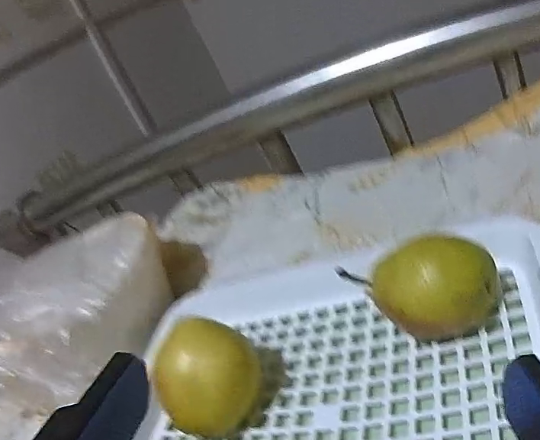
Operator: Compute the depth of point column 459, row 32 in camera coordinates. Answer in a sentence.
Robot: I'd estimate 41.2 centimetres.
Operator: Judging by depth only, is point column 281, row 281 nearer to the viewer than point column 314, row 143?
Robot: yes
Operator: Find the difference in distance from the camera, point column 260, row 103 versus point column 378, row 209. Tell me briefly.
Robot: 8.4 centimetres more distance.
Operator: Guess how far point column 483, row 81 is from the lens. Tell me briefly.
Robot: Looks like 131.7 centimetres.
Operator: What's the range from the camera to point column 260, row 38? Answer in a sentence.
Robot: It's 152.5 centimetres away.
Operator: Not the pixel distance, the real one: how far is point column 459, row 32 from point column 281, row 281? Answer in a sentence.
Robot: It's about 29.7 centimetres.
